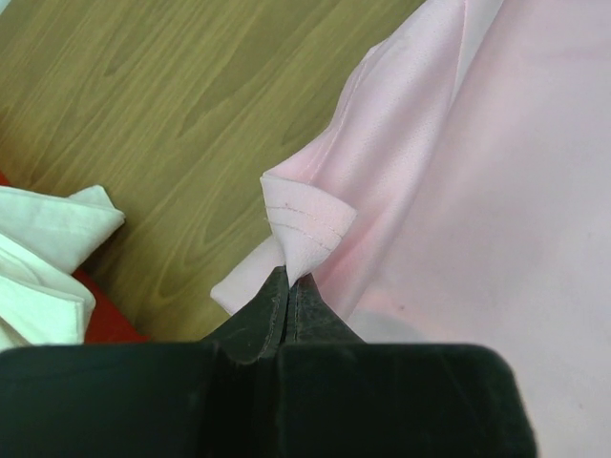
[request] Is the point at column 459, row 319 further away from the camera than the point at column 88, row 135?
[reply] No.
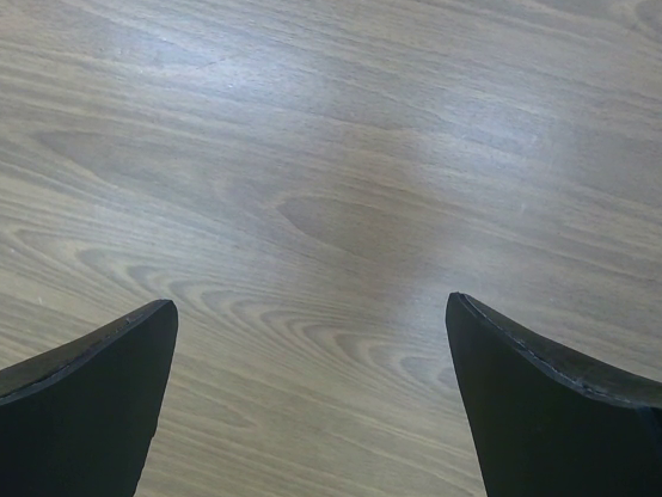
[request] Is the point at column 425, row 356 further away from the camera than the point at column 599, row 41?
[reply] Yes.
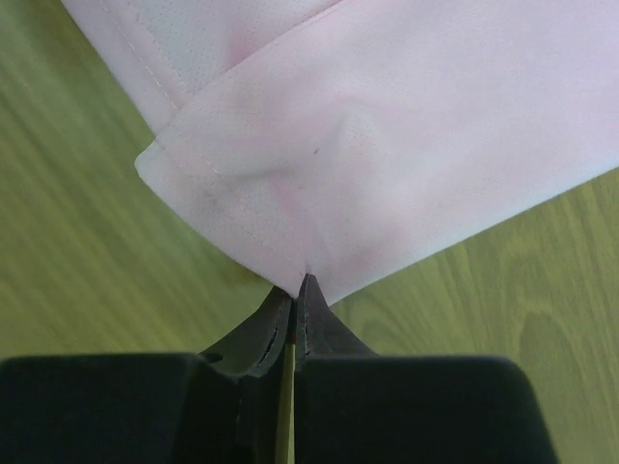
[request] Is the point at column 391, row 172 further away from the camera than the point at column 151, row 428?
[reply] Yes.
